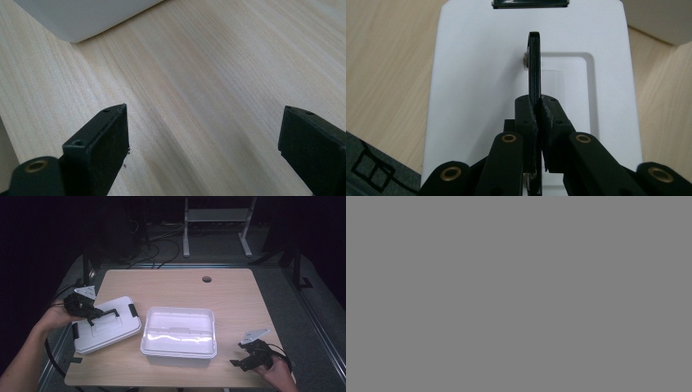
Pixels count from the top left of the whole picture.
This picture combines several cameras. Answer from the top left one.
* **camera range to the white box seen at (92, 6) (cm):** 13.0
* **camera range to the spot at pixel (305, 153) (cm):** 7.8
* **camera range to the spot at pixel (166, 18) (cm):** 15.7
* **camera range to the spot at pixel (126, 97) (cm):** 14.1
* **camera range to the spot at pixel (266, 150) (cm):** 12.0
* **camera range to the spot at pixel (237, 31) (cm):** 14.7
